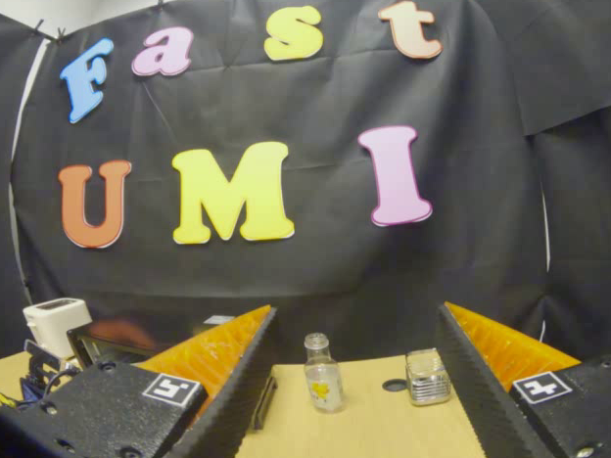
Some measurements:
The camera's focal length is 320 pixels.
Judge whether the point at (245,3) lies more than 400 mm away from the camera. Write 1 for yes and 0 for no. 1
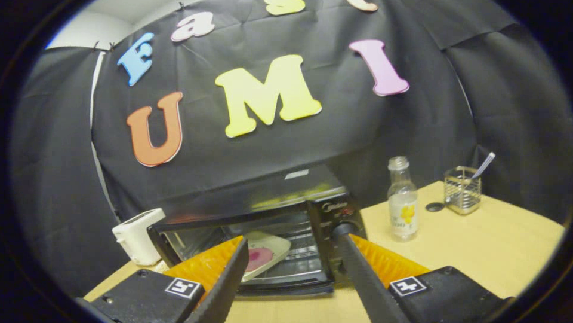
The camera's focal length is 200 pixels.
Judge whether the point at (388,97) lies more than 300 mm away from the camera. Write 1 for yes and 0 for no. 1
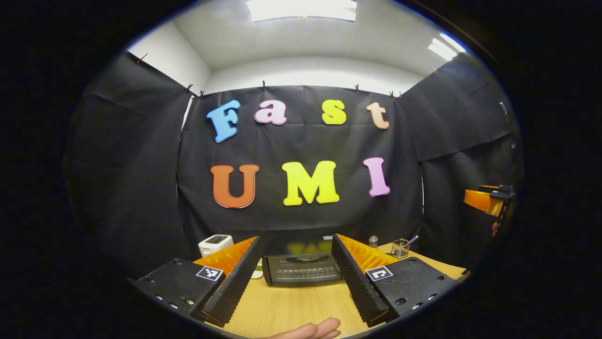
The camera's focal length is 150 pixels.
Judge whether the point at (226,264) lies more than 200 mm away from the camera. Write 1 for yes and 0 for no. 0
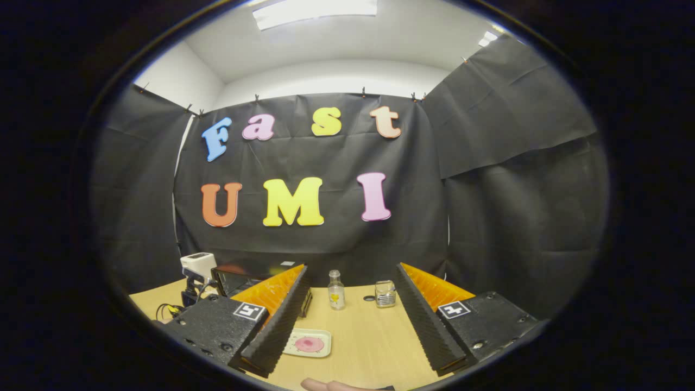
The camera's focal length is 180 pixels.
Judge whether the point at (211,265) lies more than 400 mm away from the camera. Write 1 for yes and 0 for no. 1
